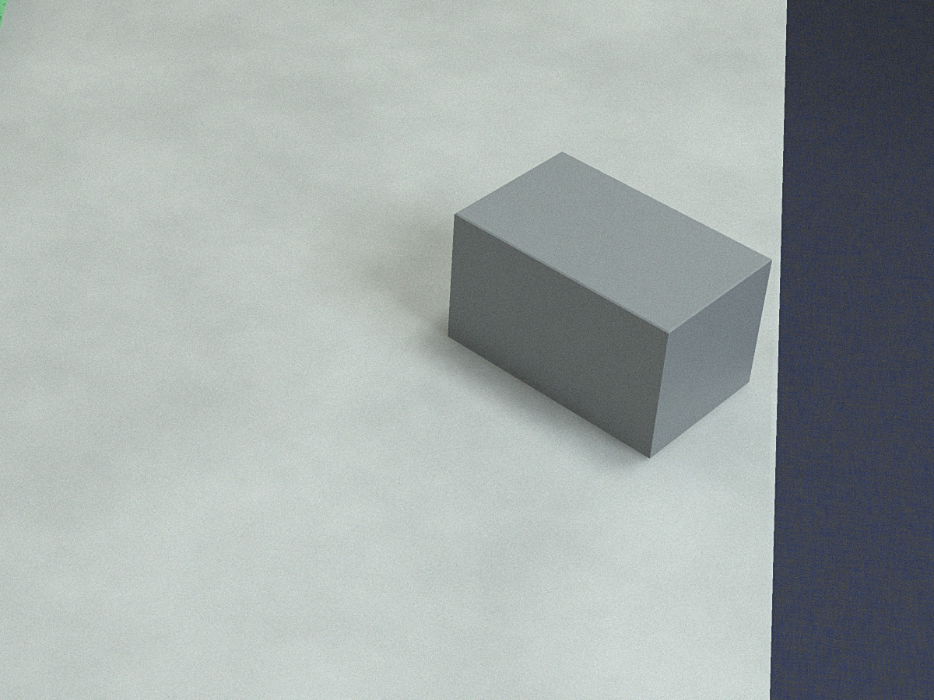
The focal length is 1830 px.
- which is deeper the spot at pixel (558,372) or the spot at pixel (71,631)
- The spot at pixel (558,372).
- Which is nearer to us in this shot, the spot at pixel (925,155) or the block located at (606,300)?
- The block located at (606,300).
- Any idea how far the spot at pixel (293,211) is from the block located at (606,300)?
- 16 cm.
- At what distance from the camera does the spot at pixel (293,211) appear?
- 66 cm.
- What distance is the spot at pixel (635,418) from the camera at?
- 56 cm.
